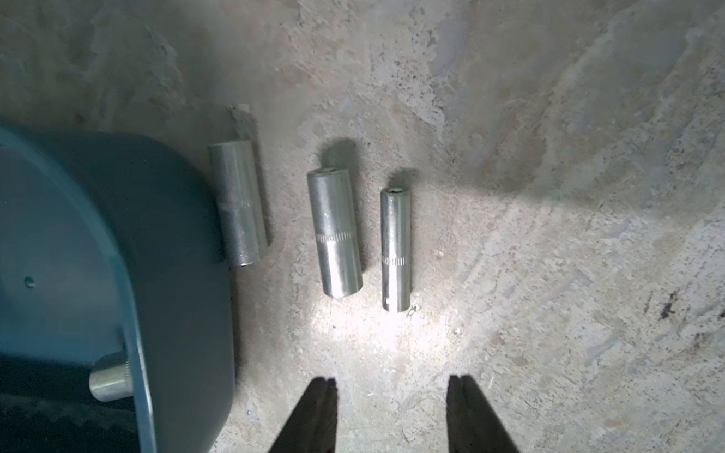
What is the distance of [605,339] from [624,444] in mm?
47

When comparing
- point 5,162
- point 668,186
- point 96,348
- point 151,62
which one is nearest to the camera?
point 668,186

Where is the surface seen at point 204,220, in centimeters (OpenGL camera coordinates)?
(-6.0, 0.3, -14.6)

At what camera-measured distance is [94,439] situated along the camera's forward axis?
19.4 centimetres

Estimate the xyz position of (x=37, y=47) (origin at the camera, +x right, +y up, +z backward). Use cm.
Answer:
(-13.8, 7.2, -15.8)

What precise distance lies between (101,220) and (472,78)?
12.3 centimetres

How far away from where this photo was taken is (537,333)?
0.154m

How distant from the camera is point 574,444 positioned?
0.541ft

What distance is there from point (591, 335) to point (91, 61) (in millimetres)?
233

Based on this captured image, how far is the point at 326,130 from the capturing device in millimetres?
145

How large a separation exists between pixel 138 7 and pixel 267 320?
0.134 m

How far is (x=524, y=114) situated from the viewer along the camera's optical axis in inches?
5.12

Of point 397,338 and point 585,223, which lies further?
point 397,338

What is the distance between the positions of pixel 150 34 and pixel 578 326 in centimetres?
20.6

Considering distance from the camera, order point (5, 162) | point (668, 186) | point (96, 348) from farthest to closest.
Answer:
point (96, 348)
point (5, 162)
point (668, 186)

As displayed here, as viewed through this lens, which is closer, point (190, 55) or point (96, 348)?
point (190, 55)

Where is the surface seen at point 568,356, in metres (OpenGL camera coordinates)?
(0.086, -0.050, -0.154)

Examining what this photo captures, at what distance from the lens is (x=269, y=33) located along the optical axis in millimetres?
138

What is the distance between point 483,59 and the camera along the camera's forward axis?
0.127 meters

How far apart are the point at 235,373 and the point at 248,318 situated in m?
0.027

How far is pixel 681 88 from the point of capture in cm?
11.8

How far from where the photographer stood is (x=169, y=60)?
0.149m

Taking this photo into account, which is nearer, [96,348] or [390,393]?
[390,393]
